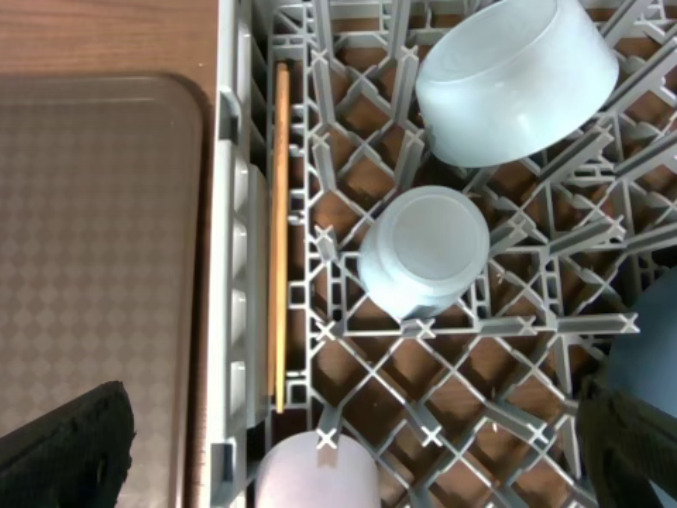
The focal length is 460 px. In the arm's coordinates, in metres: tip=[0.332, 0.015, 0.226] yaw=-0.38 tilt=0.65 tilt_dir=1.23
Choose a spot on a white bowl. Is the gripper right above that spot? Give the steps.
White bowl: at (516, 78)
Going straight down, the gripper lands at: (355, 373)
Gap right in the image: about 0.085 m
Gap up in the image: about 0.152 m
Image right, in the arm's axes = (cos(yaw), sin(yaw)) = (cos(-0.38), sin(-0.38)) = (0.929, -0.371)
Image up, in the arm's axes = (-sin(yaw), cos(yaw)) = (0.371, 0.929)
Move = gap right * image right + gap up * image up = 0.085 * (0.929, -0.371) + 0.152 * (0.371, 0.929) = (0.135, 0.110) m
New position = tip + move = (0.332, 0.015) + (0.135, 0.110) = (0.467, 0.125) m
Distance to move = sqrt(0.135^2 + 0.110^2) = 0.174 m
Lined up (within 0.02 m)? 0.174 >= 0.02, so no
